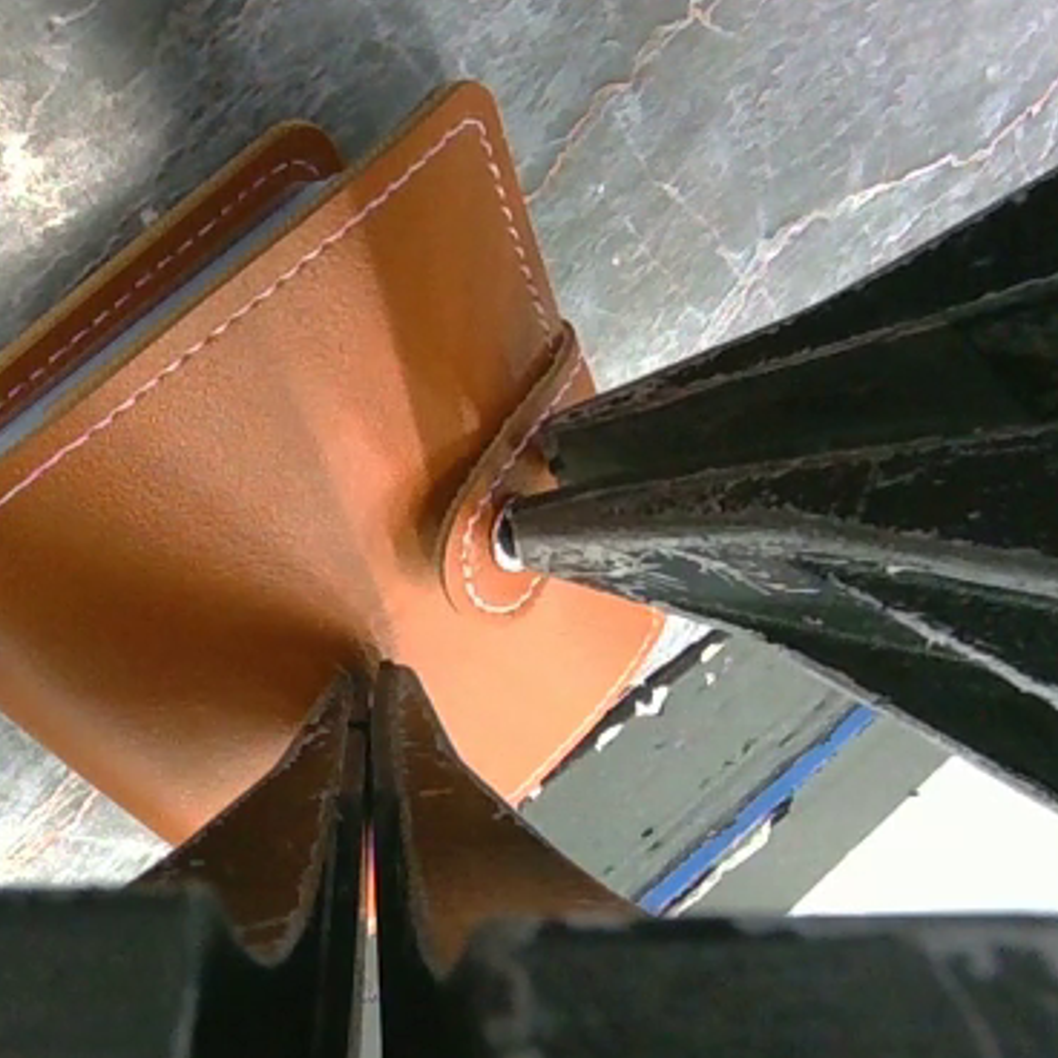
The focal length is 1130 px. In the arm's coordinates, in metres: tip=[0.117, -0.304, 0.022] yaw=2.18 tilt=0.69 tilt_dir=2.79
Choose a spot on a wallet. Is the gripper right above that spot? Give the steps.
Wallet: at (222, 490)
Spot straight below the gripper: (301, 643)
Gap right in the picture ≈ -0.019 m
Gap up in the picture ≈ 0.037 m
Picture right, in the arm's axes = (cos(yaw), sin(yaw)) = (cos(2.18), sin(2.18)) = (-0.572, 0.820)
Picture up, in the arm's axes = (-sin(yaw), cos(yaw)) = (-0.820, -0.572)
Move = gap right × picture right + gap up × picture up = -0.019 × (-0.572, 0.820) + 0.037 × (-0.820, -0.572) = (-0.019, -0.037) m
Target = tip + move = (0.117, -0.304) + (-0.019, -0.037) = (0.098, -0.341) m
Length of the move = √((-0.019)² + (-0.037)²) = 0.042 m
Lined up (within 0.02 m)? 0.042 ≥ 0.02, so no
